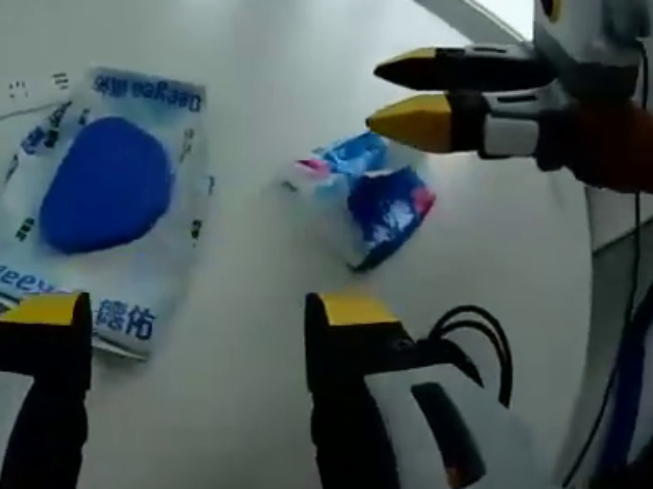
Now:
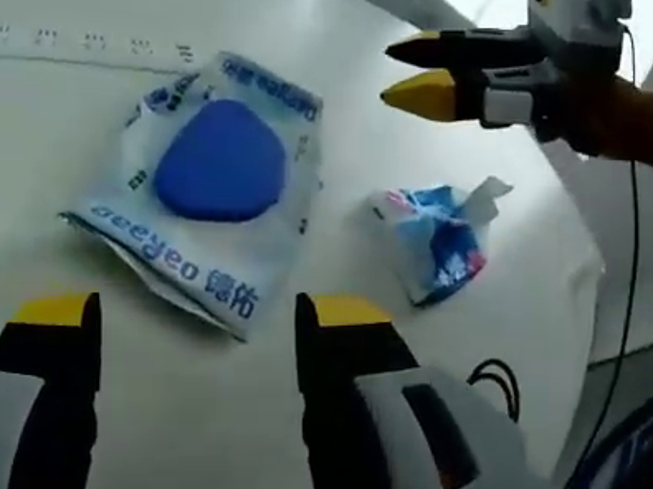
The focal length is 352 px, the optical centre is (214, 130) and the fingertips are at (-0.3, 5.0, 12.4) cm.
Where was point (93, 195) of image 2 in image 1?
out of view
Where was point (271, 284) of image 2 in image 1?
[168, 299]
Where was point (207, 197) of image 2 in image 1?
[93, 226]
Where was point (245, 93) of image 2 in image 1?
[120, 105]
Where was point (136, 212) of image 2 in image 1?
[26, 262]
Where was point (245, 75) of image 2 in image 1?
[118, 86]
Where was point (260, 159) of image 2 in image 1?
[143, 170]
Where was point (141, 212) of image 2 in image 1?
[30, 260]
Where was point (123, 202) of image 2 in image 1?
[12, 255]
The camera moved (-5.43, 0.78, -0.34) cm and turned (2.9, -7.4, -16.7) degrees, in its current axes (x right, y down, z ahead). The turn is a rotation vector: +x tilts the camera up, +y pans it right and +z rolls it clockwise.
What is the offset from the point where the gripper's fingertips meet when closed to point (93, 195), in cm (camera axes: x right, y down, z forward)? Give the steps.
In image 1: out of view, so can't triangulate
Depth by eye ≈ 16.1 cm
Right of the camera ≈ -5.9 cm
Down from the camera ≈ 3.1 cm
From the fingertips = (right, down, depth) − fingertips = (-5.9, 3.1, 16.1) − (-0.3, 5.0, 12.4) = (-5.6, -1.9, 3.7) cm
Is that point where the fingertips would close? no
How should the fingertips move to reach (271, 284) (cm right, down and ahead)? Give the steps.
In image 1: (168, 299)
Lens distortion: too large to triangulate
Depth by eye ≈ 16.3 cm
Right of the camera ≈ 2.9 cm
Down from the camera ≈ 7.7 cm
From the fingertips = (right, down, depth) − fingertips = (2.9, 7.7, 16.3) − (-0.3, 5.0, 12.4) = (3.2, 2.7, 3.9) cm
Is that point where the fingertips would close? no
